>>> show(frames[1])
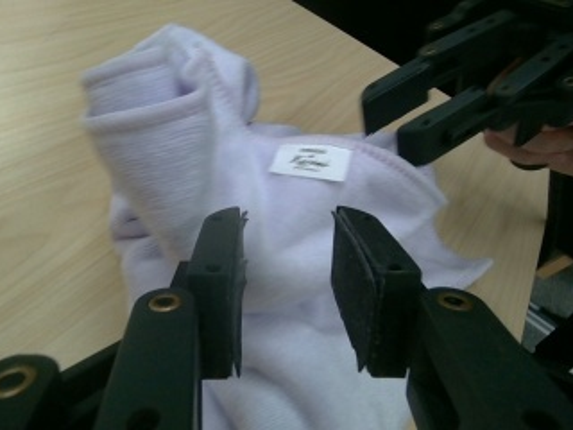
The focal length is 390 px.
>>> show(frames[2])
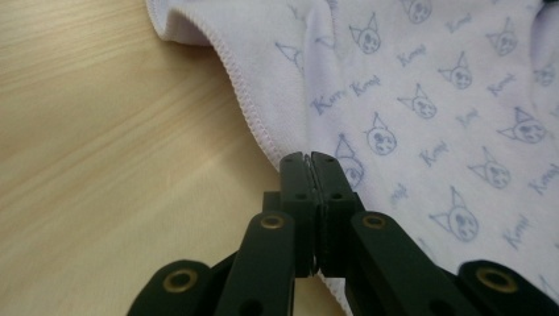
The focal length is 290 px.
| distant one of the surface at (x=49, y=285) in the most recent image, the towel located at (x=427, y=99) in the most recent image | towel located at (x=427, y=99) in the most recent image |
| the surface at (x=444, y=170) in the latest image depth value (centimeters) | 17.2 |
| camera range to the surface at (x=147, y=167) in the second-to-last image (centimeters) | 11.7 |
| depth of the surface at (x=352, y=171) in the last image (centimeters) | 14.3 |
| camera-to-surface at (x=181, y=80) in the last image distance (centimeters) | 15.0 |
